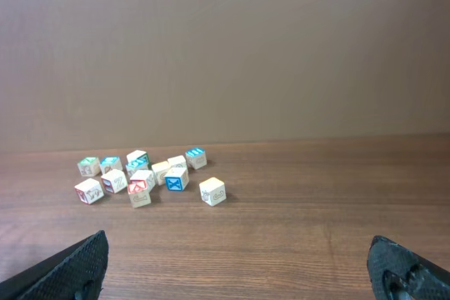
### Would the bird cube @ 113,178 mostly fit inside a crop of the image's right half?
no

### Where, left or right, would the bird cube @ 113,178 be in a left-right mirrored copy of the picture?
right

